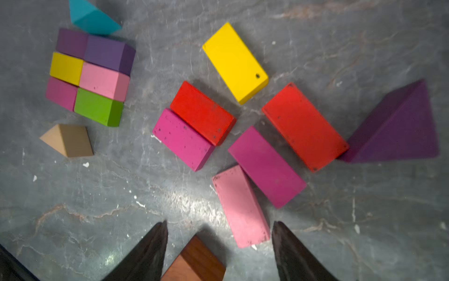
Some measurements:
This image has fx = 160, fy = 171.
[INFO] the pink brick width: 3.0 cm.
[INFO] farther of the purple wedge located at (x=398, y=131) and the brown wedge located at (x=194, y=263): The brown wedge.
